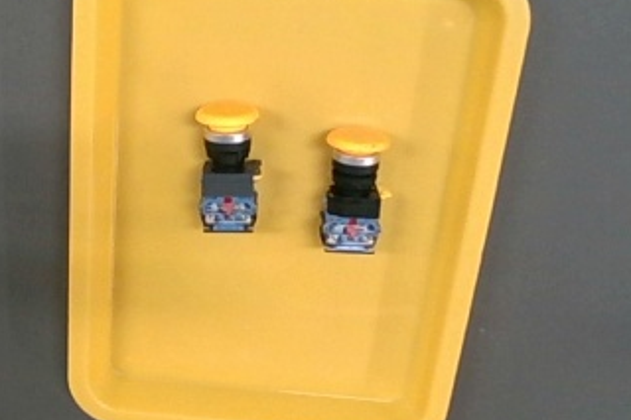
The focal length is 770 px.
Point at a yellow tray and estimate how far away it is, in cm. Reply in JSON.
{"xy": [255, 336], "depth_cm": 54.6}
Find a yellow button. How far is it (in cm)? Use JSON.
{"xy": [219, 115], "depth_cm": 46.1}
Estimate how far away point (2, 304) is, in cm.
55.1
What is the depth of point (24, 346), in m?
0.56
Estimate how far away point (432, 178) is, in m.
0.50
